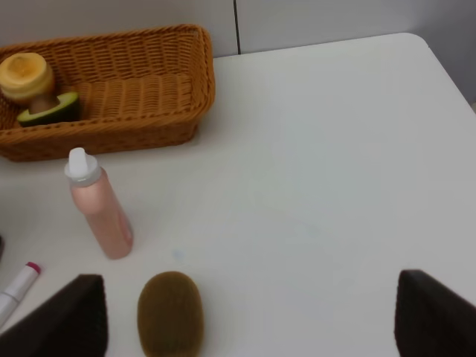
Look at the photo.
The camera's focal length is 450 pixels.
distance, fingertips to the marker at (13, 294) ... 0.37 meters.
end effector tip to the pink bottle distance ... 0.28 meters.
